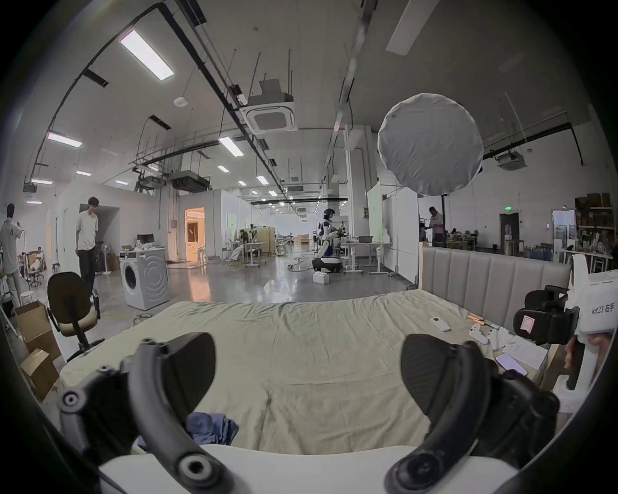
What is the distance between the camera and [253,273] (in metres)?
4.646

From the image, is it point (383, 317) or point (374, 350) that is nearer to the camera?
point (374, 350)

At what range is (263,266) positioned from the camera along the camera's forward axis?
18.250 feet

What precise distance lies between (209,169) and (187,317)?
26.073 ft

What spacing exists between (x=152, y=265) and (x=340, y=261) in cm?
380.9

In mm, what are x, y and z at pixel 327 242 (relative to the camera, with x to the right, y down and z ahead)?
(445, -116, 4380)

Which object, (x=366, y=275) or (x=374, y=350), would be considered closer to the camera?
(x=374, y=350)

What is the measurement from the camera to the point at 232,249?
6.792m

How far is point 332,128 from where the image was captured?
19.971 feet

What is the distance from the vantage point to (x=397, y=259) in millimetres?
3579

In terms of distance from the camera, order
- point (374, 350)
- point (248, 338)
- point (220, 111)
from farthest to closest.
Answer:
point (220, 111) > point (248, 338) > point (374, 350)

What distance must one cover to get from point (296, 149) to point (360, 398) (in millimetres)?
8422

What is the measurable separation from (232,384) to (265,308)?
0.679 meters

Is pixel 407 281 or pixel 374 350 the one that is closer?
pixel 374 350

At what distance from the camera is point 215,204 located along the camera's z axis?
6627 mm

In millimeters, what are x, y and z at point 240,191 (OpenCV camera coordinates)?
(-3150, -2575, 7756)

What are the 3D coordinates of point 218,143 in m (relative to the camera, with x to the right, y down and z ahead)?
(-2.517, -2.883, 4.157)

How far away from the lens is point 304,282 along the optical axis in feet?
12.019

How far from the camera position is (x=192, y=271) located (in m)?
4.810

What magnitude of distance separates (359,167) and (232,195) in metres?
5.331

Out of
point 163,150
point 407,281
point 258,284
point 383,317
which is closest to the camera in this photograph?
point 383,317

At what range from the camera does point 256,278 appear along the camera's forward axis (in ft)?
13.693

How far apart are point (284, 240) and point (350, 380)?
7196 mm
